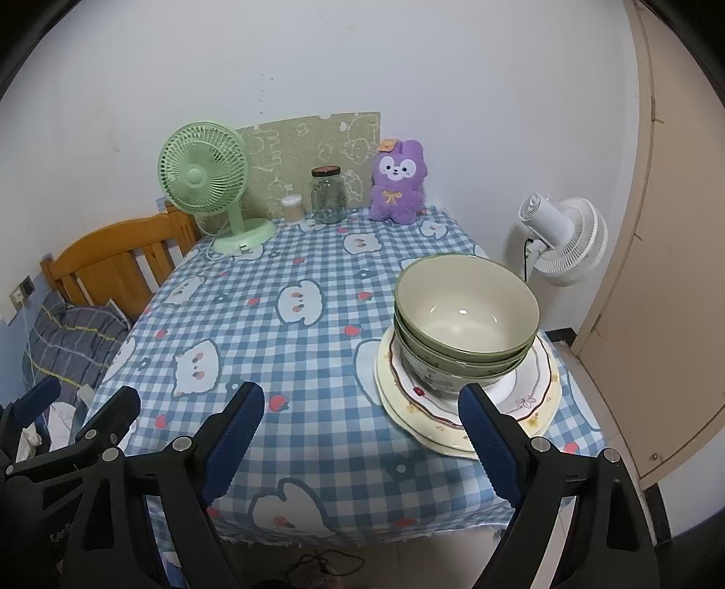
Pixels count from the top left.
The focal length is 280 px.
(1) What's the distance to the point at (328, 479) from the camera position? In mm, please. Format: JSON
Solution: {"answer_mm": 225}
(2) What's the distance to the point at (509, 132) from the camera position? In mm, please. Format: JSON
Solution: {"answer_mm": 608}
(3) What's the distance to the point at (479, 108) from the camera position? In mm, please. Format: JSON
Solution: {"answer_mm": 568}
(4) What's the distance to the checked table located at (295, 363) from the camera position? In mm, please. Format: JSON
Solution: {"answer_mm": 339}
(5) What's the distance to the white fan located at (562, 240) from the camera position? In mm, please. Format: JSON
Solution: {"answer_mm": 613}
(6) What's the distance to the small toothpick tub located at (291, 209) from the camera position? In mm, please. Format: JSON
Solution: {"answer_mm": 656}
